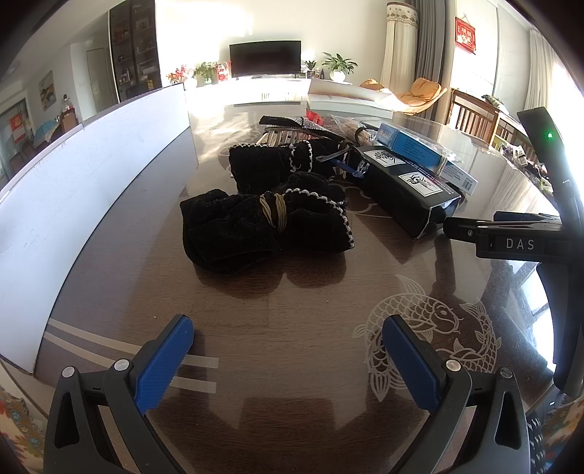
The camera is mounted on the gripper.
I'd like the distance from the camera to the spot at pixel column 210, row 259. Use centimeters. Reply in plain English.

Estimated at 12.6 centimeters.

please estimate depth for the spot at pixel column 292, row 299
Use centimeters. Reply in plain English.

Somewhere near 12.8 centimeters.

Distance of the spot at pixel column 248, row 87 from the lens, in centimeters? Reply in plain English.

The camera is 217.6 centimeters from the spot at pixel column 248, row 87.

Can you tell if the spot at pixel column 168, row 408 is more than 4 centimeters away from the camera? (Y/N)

Y.

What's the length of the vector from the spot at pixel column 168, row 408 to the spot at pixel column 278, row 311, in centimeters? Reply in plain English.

8.3 centimeters or so.

